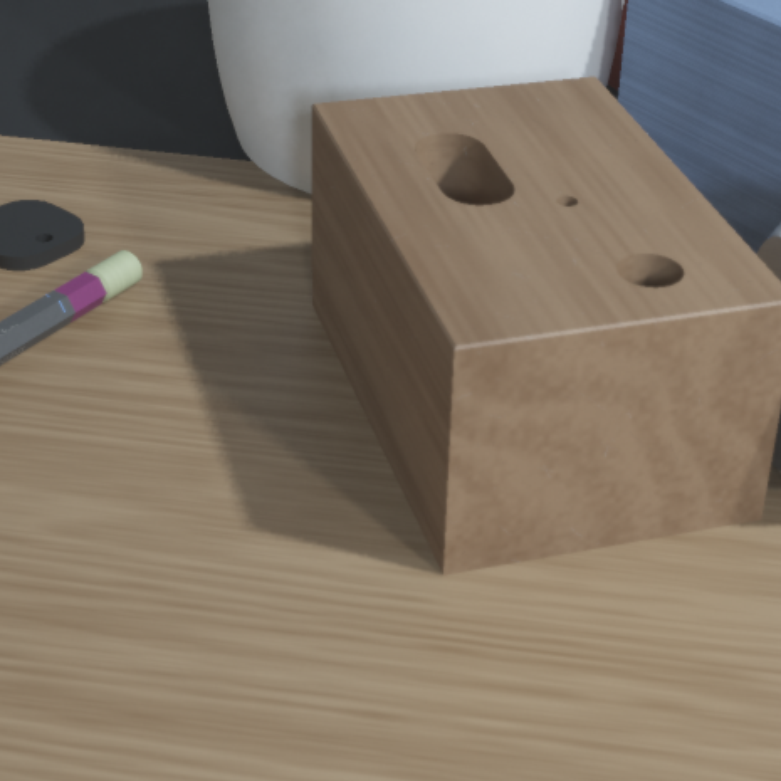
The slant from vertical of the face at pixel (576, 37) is 3 deg.
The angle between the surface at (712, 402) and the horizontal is 90 deg.
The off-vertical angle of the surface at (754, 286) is 90 deg.
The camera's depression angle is 34 deg.
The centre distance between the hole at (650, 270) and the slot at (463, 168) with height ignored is 5.0 cm.
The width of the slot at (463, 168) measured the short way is 1.4 cm.
